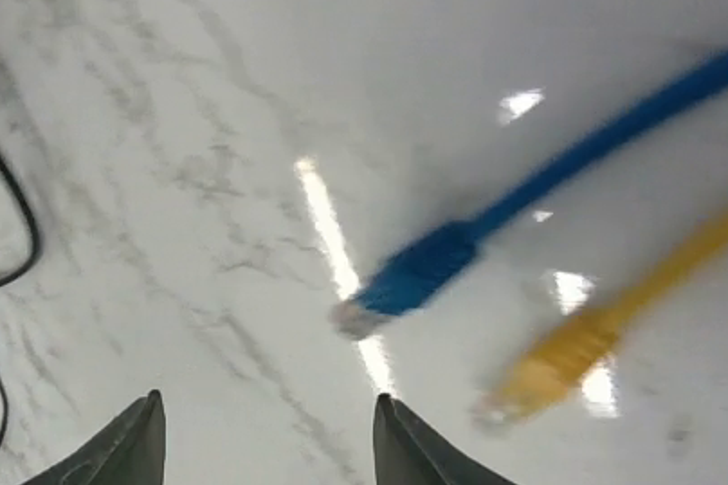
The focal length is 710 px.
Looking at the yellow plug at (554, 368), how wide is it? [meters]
0.014 meters

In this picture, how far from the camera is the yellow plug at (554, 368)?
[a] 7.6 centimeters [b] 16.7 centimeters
b

